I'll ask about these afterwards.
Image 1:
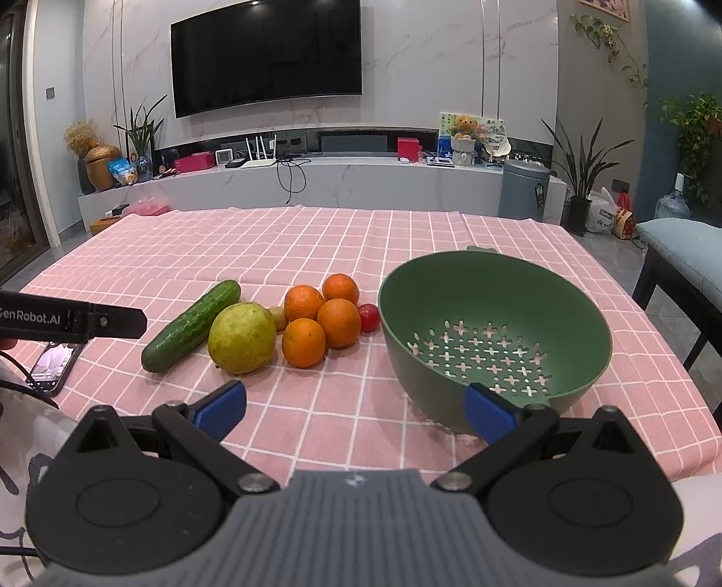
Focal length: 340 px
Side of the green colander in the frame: right.
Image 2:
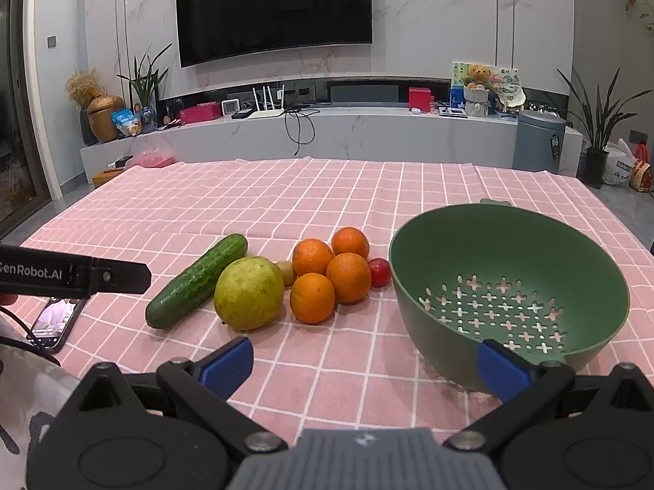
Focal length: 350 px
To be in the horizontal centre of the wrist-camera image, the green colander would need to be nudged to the left.
